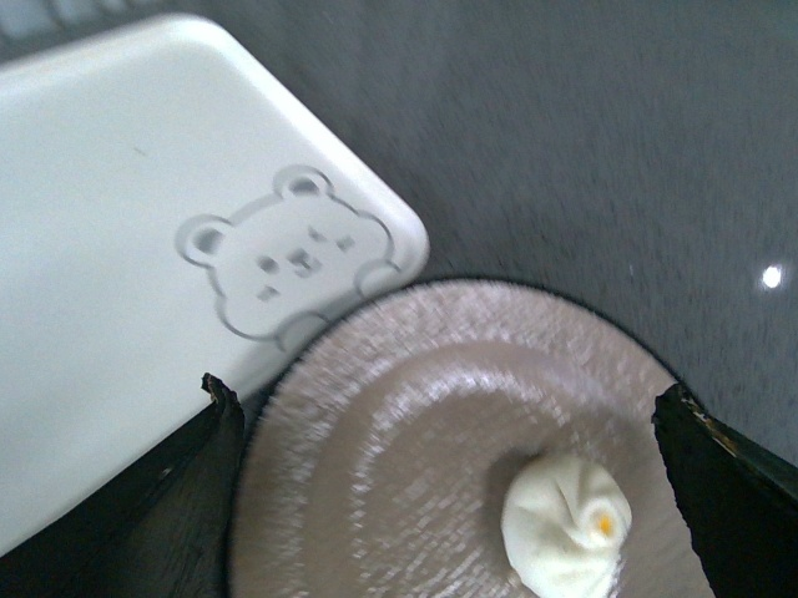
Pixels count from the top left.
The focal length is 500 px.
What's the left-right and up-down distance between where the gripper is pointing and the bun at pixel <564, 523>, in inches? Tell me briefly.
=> Adjust 2 inches to the right and 4 inches down.
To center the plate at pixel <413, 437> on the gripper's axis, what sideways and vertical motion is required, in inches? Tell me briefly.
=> Approximately 0 inches to the left and 4 inches down.
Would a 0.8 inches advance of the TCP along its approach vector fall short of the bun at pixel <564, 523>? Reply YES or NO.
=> YES
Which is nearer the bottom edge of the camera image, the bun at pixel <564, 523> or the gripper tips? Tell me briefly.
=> The bun at pixel <564, 523> is nearer the bottom of the camera image than the gripper tips.
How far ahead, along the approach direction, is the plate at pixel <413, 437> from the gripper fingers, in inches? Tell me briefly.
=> Looks like 3 inches.
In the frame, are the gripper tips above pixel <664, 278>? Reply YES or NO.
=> NO.
